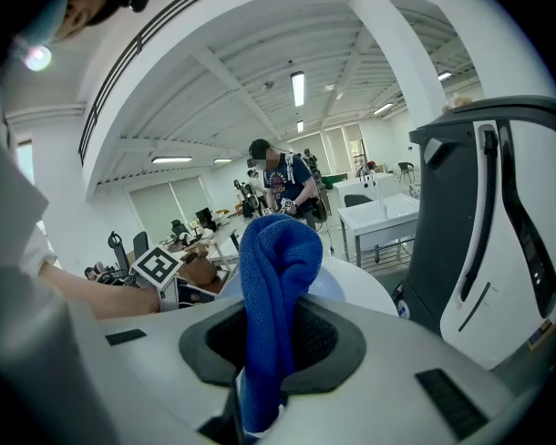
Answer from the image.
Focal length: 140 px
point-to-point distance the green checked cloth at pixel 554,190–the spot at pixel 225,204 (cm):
not in the image
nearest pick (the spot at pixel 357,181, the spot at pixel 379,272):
spot at pixel 379,272
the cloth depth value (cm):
8.3
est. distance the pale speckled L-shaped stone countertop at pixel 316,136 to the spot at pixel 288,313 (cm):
not in this picture
